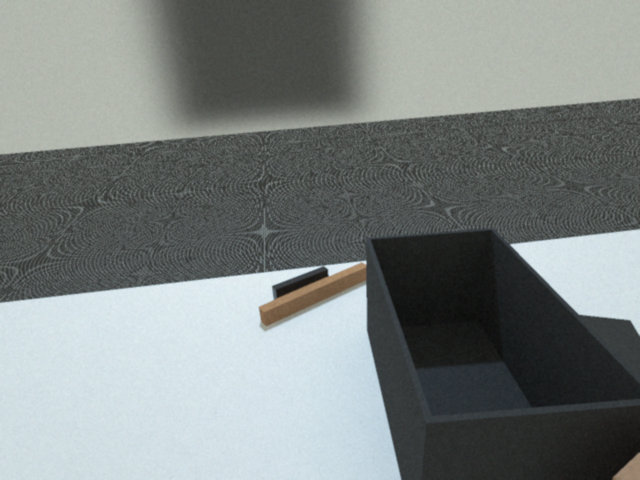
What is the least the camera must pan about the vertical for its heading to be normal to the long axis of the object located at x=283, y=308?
35 degrees.
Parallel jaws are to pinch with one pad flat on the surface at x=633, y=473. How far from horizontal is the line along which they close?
90 degrees.
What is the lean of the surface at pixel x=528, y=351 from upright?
0 degrees.
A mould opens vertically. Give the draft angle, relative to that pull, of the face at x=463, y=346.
90 degrees.
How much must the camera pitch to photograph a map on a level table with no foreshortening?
63 degrees.
